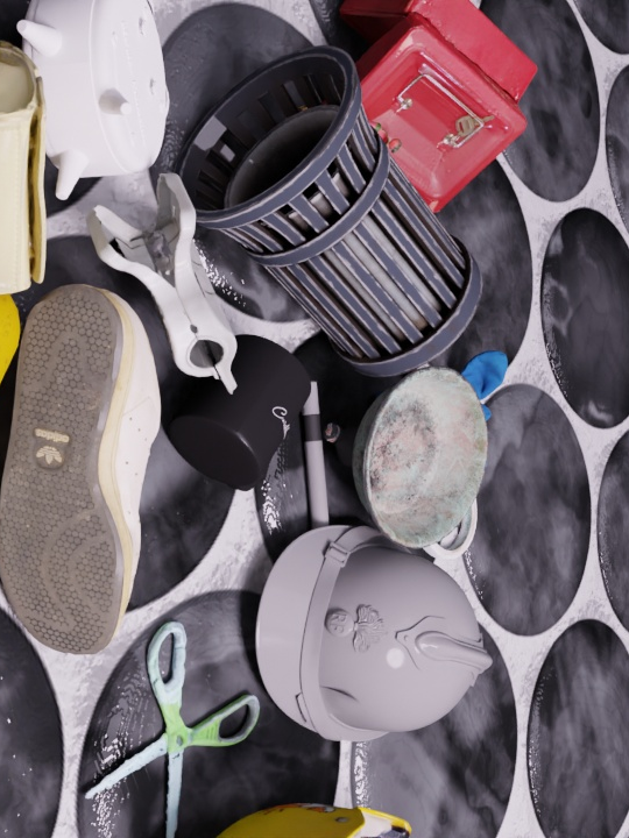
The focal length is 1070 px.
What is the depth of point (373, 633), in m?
0.832
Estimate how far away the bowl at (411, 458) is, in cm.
92.3
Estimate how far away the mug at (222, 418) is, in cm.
82.1
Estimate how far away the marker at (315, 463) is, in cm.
91.0
